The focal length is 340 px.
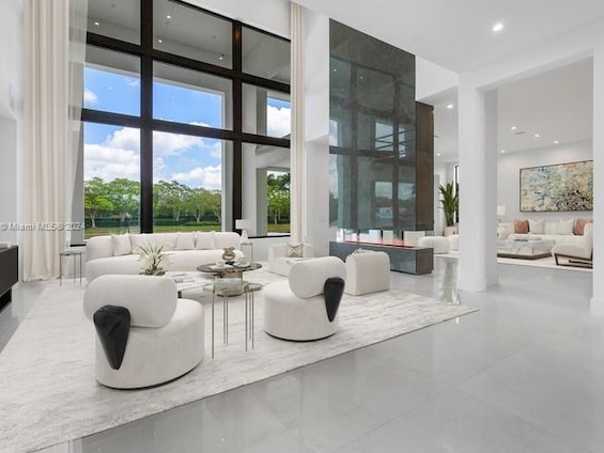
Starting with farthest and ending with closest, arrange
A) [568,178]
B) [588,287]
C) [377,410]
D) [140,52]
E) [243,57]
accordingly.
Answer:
1. [568,178]
2. [243,57]
3. [140,52]
4. [588,287]
5. [377,410]

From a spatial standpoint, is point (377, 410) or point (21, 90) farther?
point (21, 90)

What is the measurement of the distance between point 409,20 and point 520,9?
1075 millimetres

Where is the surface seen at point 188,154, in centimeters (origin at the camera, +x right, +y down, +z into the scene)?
(-266, -169, 784)

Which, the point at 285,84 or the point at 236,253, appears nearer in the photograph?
the point at 236,253

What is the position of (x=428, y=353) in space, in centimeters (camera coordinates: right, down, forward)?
(102, 103, 279)

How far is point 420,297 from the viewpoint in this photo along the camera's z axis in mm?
4653

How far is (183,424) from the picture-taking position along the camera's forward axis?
5.84 ft

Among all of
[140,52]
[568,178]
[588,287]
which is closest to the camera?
[588,287]

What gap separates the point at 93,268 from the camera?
16.6 ft

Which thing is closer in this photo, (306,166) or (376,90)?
(376,90)

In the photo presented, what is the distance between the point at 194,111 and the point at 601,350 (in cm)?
804

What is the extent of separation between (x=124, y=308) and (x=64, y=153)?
5506 millimetres

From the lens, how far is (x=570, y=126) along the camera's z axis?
8974 millimetres

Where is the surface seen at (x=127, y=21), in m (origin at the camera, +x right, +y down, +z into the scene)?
(-3.70, -4.34, 7.05)

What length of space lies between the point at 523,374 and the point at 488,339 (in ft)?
2.34

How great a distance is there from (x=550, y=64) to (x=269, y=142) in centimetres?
610

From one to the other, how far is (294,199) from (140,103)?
4.20 m

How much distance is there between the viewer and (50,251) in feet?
19.3

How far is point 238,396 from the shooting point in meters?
2.07

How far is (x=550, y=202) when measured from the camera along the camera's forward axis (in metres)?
11.2

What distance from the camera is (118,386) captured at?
6.85 ft

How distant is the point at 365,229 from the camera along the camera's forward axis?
771 centimetres
